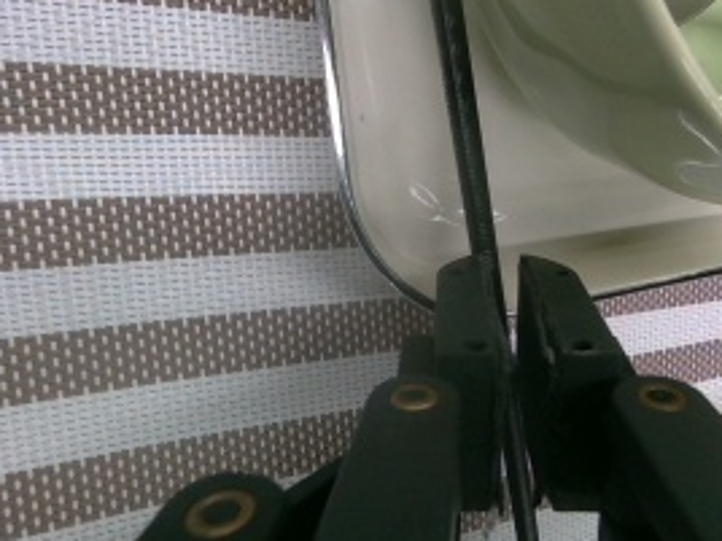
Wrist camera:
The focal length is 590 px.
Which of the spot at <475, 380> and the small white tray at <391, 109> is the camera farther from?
small white tray at <391, 109>

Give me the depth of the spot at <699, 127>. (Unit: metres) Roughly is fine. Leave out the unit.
0.07

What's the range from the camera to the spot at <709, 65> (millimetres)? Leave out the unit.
132

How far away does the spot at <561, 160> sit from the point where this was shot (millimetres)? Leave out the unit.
132

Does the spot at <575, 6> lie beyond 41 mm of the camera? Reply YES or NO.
YES.

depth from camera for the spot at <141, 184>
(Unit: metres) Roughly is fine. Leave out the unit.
0.11

